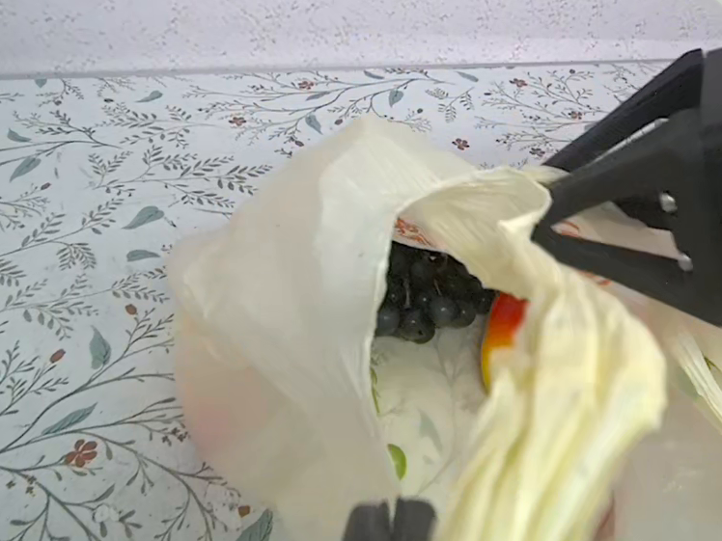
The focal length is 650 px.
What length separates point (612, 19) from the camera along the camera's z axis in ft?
2.48

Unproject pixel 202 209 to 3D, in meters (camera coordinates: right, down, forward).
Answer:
(-0.123, -0.048, 0.511)

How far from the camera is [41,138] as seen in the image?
1.814 feet

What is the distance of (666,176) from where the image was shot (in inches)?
7.43

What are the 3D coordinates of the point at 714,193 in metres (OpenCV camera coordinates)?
(0.103, -0.021, 0.181)

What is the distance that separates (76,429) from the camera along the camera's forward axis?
0.39 meters

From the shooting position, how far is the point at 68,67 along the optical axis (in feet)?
2.15

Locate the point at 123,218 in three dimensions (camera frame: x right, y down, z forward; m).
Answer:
(-0.178, -0.040, 0.499)

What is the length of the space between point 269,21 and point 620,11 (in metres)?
0.43

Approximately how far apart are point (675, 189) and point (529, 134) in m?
0.43

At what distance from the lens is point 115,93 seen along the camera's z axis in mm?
605

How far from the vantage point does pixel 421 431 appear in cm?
39.3

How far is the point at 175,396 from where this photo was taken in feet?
1.33

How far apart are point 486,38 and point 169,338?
50.8cm

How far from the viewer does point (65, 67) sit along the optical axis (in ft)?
2.15

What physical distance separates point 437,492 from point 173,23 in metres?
0.51
